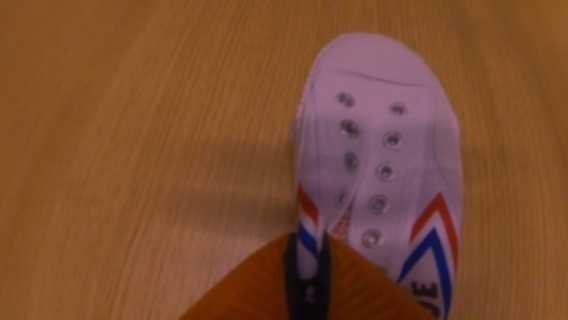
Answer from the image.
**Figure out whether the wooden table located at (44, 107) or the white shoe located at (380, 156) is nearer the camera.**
the white shoe

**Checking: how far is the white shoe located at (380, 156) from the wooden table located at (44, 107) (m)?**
0.220 meters

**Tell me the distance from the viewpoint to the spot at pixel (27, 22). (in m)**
0.257 meters

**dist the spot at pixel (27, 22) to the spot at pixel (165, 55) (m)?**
0.186 meters

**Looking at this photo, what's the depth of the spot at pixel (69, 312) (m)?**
0.149 meters

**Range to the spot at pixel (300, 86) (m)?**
0.205 meters

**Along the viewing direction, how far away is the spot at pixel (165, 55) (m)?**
0.222 meters

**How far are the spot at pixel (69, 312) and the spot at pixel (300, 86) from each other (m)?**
0.202 meters

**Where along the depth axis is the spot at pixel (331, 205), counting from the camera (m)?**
0.141 meters

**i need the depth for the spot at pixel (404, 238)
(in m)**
0.134 meters

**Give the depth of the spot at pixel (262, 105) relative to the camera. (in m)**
0.200 meters

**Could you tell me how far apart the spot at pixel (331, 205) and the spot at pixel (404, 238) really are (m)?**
0.033 meters

